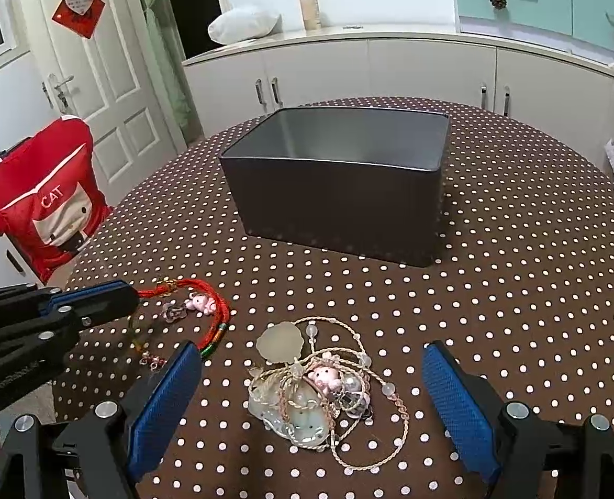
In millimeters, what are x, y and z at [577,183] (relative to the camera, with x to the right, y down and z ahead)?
(260, -67, 225)

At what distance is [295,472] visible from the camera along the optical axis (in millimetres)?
117

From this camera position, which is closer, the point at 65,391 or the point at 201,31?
the point at 65,391

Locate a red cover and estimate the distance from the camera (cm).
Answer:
(45, 201), 70.3 cm

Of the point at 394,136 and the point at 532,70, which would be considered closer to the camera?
the point at 394,136

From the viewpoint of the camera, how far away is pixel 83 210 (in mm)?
803

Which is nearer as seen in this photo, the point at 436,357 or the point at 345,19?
the point at 436,357

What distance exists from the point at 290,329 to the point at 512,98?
36.34 inches

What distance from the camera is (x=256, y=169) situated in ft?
0.638

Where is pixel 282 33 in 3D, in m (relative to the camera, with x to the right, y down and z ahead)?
(-0.108, -0.952, 1.191)

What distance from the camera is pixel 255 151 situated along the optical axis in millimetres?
197

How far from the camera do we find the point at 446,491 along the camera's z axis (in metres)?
0.098

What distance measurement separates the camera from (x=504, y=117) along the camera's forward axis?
0.347 meters

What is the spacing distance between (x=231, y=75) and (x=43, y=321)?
1173mm

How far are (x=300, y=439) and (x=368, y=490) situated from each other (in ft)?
0.125

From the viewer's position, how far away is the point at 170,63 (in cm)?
194.9

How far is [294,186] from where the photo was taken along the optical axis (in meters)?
0.191

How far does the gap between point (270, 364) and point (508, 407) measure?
12.0 cm

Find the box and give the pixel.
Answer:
[338, 211]
